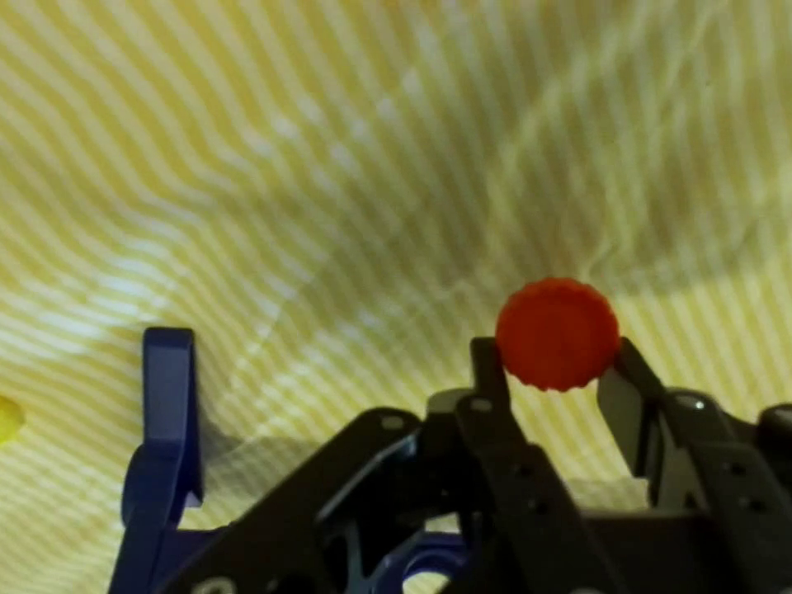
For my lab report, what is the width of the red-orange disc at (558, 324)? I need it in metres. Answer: 0.030m
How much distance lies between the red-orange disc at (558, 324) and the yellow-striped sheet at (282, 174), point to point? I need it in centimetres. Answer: 8.2cm
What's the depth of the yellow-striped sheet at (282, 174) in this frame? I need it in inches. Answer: 6.4in
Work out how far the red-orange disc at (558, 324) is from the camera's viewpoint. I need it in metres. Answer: 0.150m
